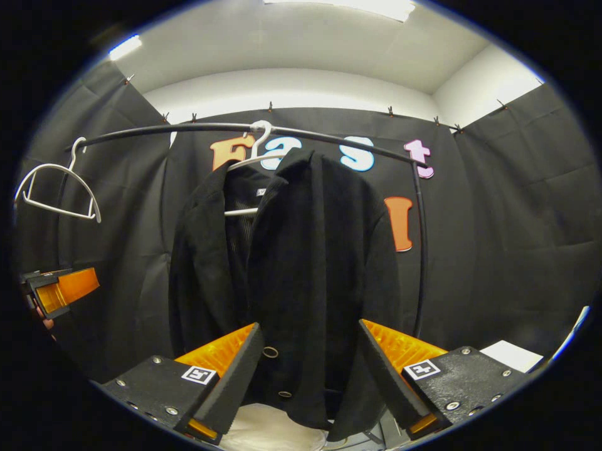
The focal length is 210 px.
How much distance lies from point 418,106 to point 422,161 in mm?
1033

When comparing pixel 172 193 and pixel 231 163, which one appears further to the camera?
pixel 172 193

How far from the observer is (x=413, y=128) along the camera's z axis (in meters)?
1.138

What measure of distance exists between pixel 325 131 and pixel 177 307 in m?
1.270

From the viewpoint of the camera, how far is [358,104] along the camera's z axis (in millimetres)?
1330

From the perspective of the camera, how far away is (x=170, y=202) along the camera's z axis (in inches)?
40.55

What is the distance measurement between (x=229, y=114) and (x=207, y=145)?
354 millimetres

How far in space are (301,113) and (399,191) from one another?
0.877 meters

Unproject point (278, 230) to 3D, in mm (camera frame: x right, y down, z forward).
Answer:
(-30, 7, 267)

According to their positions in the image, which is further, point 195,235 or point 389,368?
point 195,235

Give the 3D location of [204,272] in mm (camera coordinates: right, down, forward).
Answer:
(-159, 86, 294)

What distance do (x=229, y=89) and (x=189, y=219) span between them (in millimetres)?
1753

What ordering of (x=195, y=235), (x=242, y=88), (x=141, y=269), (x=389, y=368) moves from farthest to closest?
(x=242, y=88) > (x=141, y=269) > (x=195, y=235) > (x=389, y=368)

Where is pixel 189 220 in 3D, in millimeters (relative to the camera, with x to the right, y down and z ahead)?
(-197, -10, 315)

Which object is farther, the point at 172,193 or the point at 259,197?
the point at 172,193

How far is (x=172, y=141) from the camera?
1.124m

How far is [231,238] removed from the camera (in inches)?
13.23

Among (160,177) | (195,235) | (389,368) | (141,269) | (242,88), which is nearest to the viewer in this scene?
(389,368)

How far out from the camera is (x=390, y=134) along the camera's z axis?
1132 millimetres

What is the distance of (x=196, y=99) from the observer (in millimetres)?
1210

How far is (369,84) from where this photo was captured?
140.9cm

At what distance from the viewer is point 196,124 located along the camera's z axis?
323mm

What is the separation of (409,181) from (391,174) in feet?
0.413
